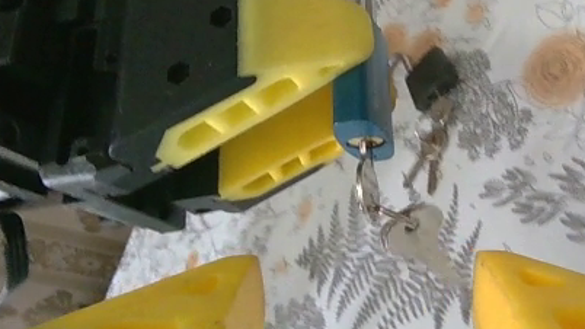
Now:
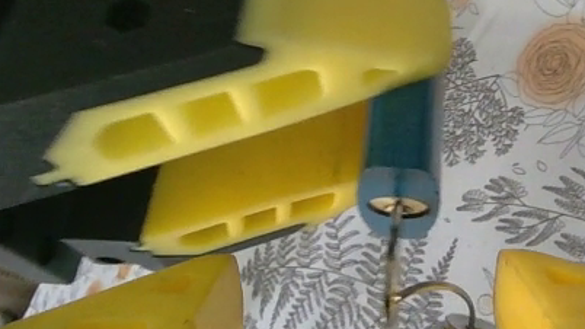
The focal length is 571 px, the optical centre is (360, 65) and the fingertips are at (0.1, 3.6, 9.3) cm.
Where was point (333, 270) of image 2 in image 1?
[378, 252]
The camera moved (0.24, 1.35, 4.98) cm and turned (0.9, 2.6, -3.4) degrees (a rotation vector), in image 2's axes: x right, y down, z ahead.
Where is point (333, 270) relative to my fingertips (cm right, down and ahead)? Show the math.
Same point in image 1: (378, 252)
Lens distortion: small
Without the rotation = (378, 252) rotated by (-0.9, -2.6, 3.4) degrees = (341, 262)
Parallax in x = 341 - 333 = 8 px, too small to triangulate
Depth by eye ≈ 28.6 cm
Right of the camera = (x - centre x) · depth / focal length = (333 - 360) · 28.6 / 571 = -1.4 cm
Down from the camera = (y - centre y) · depth / focal length = (270 - 65) · 28.6 / 571 = 10.3 cm
Offset = (right, down, depth) - fingertips = (-1.4, 10.3, 28.6) - (0.1, 3.6, 9.3) = (-1.5, 6.7, 19.3) cm
Would the fingertips close on that exact spot? no
